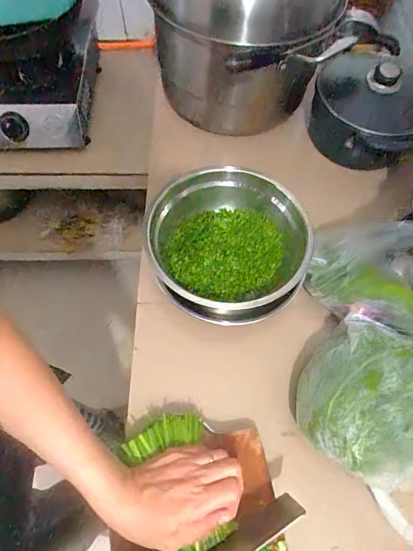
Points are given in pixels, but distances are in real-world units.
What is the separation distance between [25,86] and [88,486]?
0.825m

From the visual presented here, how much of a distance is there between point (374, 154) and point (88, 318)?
42.47 inches

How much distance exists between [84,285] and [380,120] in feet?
3.478

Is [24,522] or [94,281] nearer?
[24,522]

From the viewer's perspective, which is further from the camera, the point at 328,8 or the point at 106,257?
the point at 106,257

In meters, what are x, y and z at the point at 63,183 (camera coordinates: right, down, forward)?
(-0.347, -0.222, 0.900)

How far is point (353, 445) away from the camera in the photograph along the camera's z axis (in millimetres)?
376

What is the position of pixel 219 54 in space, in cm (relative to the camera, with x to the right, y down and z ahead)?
(1.7, -30.0, 50.5)

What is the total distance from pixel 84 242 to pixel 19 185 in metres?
0.293

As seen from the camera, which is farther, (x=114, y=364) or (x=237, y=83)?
(x=114, y=364)

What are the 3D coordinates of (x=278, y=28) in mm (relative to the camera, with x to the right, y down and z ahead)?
(94, -323, 487)

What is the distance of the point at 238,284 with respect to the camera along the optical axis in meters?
0.543

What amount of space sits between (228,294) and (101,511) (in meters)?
0.302

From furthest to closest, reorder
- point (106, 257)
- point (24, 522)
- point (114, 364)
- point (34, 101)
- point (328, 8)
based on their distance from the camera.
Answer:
point (114, 364), point (106, 257), point (34, 101), point (328, 8), point (24, 522)

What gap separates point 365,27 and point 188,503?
0.679 meters

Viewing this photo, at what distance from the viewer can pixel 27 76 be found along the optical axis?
0.804m

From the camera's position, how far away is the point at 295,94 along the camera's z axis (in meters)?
0.626

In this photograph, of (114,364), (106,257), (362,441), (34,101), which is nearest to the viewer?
(362,441)

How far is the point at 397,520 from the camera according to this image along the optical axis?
1.326 feet

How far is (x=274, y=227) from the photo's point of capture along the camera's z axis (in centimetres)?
54.8

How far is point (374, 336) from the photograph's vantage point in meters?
0.436

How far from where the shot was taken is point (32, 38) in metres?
0.752

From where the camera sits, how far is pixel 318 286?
1.659ft
